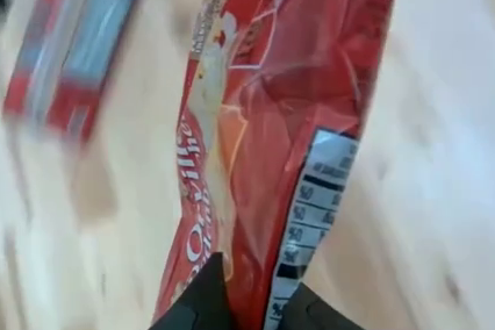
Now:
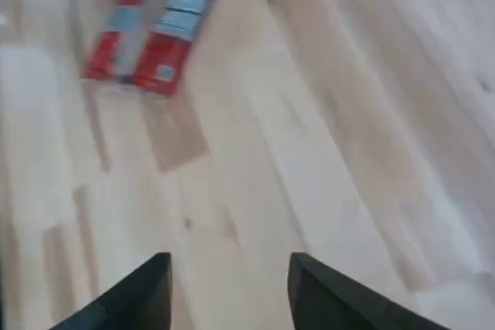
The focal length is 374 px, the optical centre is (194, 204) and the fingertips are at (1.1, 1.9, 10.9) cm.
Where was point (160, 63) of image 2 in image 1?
[73, 107]
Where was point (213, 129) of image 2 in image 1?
[124, 182]
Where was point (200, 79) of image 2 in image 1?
[114, 126]
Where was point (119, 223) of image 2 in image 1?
[44, 279]
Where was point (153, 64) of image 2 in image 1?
[66, 109]
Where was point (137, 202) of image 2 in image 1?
[59, 257]
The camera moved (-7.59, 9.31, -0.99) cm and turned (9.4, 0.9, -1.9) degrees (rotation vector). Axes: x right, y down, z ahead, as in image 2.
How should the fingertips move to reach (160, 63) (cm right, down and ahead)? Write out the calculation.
Match in image 1: (73, 107)
Lens distortion: small
With the camera's turn undone = (73, 107) rotated by (-9.4, -0.9, 1.9) degrees = (72, 166)
Shift in y = 166 - 63 = 103 px
Pixels from centre = 166 - 204 = -38 px
Depth = (focal length × move down - pixels from centre × move ahead) / shift = (374 × 9.31 - (-38) × (-0.99)) / 103 = (3481.94 - 37.62) / 103 = 3444.32 / 103 = 33.4 cm
Right of the camera = (x - centre x) × depth / focal length = (160 - 194) × 33.4 / 374 = -3.0 cm
Down from the camera = (y - centre y) × depth / focal length = (63 - 204) × 33.4 / 374 = -12.6 cm
From the fingertips = (right, down, depth) - fingertips = (-3.0, -12.6, 33.4) - (1.1, 1.9, 10.9) = (-4.1, -14.5, 22.5) cm
Between the fingers? no
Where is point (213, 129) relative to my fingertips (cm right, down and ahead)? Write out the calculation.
Match in image 1: (124, 182)
Lens distortion: small
With the camera's turn undone = (124, 182) rotated by (-9.4, -0.9, 1.9) degrees = (117, 241)
Shift in y = 241 - 129 = 112 px
Pixels from centre = 241 - 204 = 37 px
Depth = (focal length × move down - pixels from centre × move ahead) / shift = (374 × 9.31 - 37 × (-0.99)) / 112 = (3481.94 - (-36.63)) / 112 = 3518.57 / 112 = 31.4 cm
Right of the camera = (x - centre x) × depth / focal length = (213 - 194) × 31.4 / 374 = 1.6 cm
Down from the camera = (y - centre y) × depth / focal length = (129 - 204) × 31.4 / 374 = -6.3 cm
From the fingertips = (right, down, depth) - fingertips = (1.6, -6.3, 31.4) - (1.1, 1.9, 10.9) = (0.5, -8.2, 20.5) cm
Between the fingers? no
